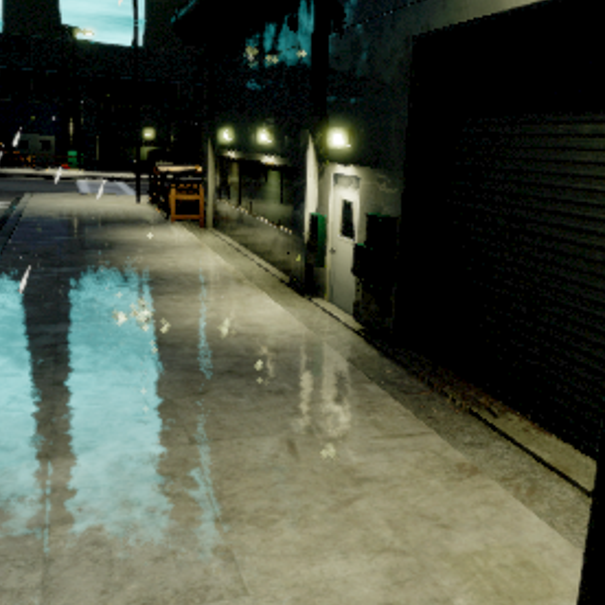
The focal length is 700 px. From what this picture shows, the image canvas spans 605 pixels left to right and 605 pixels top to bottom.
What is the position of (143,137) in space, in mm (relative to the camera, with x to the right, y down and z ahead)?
(-11587, -12381, 54375)

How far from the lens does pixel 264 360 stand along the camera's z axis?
965 cm

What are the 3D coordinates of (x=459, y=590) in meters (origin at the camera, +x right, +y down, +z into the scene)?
(1.09, 1.97, 4.66)

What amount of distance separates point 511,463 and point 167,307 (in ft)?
23.8

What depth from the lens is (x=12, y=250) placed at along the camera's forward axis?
17711mm

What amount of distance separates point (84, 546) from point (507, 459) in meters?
4.13

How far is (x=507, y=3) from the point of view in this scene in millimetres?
7677

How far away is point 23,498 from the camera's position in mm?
5858

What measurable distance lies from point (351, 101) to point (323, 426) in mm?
6772

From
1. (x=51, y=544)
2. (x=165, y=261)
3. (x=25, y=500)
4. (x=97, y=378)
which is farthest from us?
(x=165, y=261)

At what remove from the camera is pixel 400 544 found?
5.22m

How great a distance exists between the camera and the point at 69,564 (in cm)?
497

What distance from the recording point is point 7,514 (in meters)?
5.62

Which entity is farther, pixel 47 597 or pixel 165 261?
pixel 165 261

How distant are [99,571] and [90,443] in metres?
2.17

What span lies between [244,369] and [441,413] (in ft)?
8.68

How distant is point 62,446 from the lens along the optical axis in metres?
6.85

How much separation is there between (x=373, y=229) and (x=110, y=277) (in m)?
6.50

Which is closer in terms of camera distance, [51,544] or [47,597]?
[47,597]

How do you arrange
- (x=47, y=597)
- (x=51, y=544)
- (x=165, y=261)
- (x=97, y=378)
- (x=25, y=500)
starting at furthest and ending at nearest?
(x=165, y=261)
(x=97, y=378)
(x=25, y=500)
(x=51, y=544)
(x=47, y=597)

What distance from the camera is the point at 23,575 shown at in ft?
15.9

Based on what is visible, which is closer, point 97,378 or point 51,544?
point 51,544

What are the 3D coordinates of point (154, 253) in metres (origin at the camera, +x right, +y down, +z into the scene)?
(-3.64, -1.23, 18.30)
